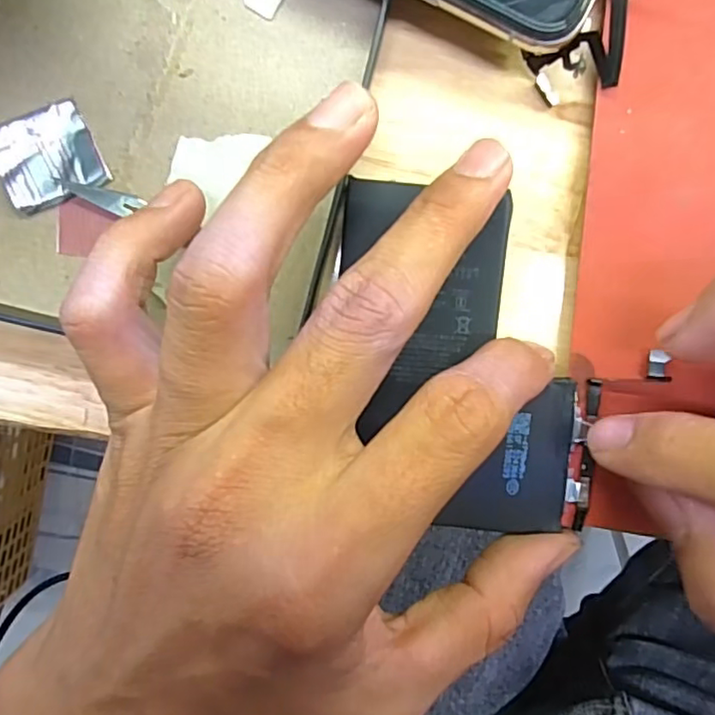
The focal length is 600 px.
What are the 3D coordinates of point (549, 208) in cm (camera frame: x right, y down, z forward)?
(5.3, -4.1, 15.8)

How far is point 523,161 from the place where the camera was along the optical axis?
0.158 meters

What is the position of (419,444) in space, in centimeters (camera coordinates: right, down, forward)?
(1.3, 1.7, 11.8)

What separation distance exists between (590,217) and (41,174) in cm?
14.2

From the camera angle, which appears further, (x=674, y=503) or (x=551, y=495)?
(x=551, y=495)

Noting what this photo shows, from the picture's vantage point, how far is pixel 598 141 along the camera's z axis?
0.489 ft

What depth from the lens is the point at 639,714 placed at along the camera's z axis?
320mm

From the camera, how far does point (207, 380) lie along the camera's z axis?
0.122m

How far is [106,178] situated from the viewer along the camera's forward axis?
16.1cm

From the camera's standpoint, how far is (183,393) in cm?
12.4

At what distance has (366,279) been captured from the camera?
0.125 meters

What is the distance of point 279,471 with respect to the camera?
0.120 m

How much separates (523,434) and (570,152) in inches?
3.05

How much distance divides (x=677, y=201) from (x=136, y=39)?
14.6cm

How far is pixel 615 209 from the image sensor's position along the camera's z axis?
0.495 feet

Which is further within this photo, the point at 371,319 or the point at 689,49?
the point at 689,49

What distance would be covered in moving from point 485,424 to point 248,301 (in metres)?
0.053

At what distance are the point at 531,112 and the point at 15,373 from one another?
15.5 centimetres

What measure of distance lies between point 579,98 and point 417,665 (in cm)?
15.0

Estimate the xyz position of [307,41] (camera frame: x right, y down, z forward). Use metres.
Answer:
(-0.013, -0.082, 0.156)

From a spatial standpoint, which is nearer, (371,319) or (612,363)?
(371,319)
